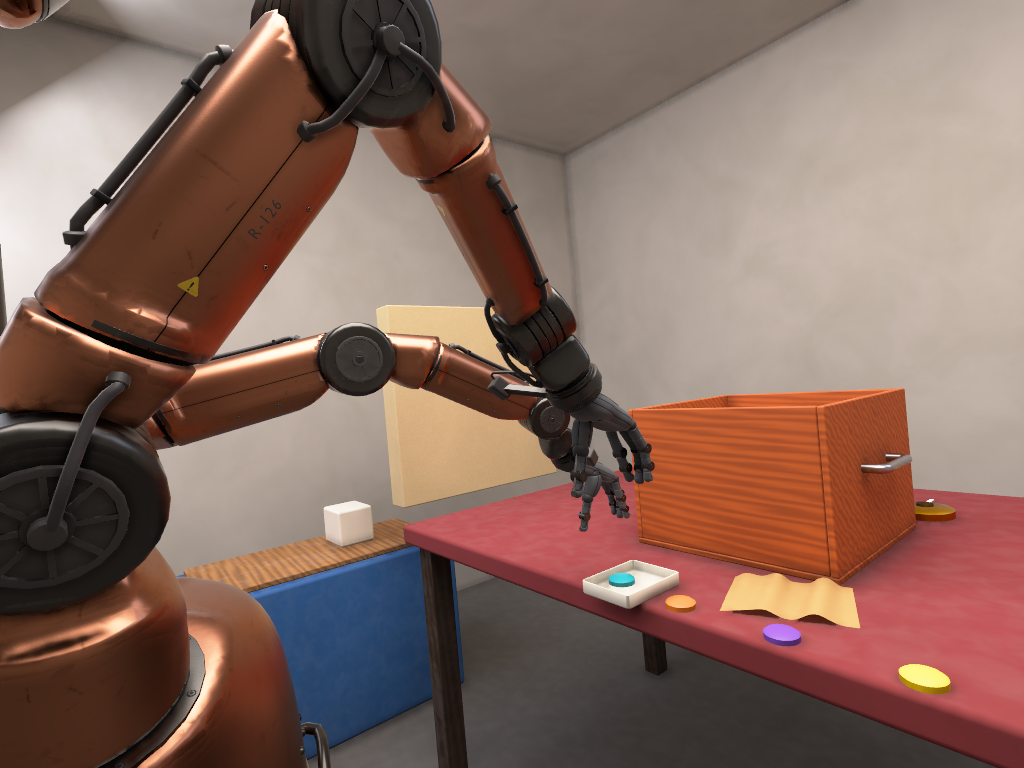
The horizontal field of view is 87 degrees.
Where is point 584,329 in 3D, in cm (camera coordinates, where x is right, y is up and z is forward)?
(48.5, 36.4, 360.2)

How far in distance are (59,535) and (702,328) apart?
2.962 meters

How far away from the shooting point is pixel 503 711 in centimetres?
182.6

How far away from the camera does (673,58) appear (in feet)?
8.526

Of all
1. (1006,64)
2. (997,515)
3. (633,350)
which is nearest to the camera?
(997,515)

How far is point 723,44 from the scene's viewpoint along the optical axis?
2520 millimetres

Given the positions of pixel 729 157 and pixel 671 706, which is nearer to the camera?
pixel 671 706

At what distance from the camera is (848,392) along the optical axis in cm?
113.6

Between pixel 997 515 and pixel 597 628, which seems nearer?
pixel 997 515

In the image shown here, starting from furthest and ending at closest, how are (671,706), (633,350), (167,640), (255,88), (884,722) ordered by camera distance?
(633,350) → (671,706) → (884,722) → (167,640) → (255,88)

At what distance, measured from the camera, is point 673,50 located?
253.4 centimetres

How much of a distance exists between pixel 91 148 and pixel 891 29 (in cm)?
317.8

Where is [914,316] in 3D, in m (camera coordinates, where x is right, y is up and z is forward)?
(1.631, 0.274, 2.183)

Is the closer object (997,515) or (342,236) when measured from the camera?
(997,515)

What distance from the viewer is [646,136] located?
122.81 inches

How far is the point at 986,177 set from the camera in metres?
1.984

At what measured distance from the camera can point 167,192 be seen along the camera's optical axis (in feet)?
0.941

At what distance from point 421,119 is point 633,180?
312.2 centimetres

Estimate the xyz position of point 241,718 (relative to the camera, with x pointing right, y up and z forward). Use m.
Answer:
(-0.202, -0.250, 0.402)

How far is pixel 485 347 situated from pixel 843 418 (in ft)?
3.954

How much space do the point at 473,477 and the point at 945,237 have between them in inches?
80.04

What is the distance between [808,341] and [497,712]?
2.054 metres

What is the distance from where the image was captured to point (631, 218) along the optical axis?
10.635 ft
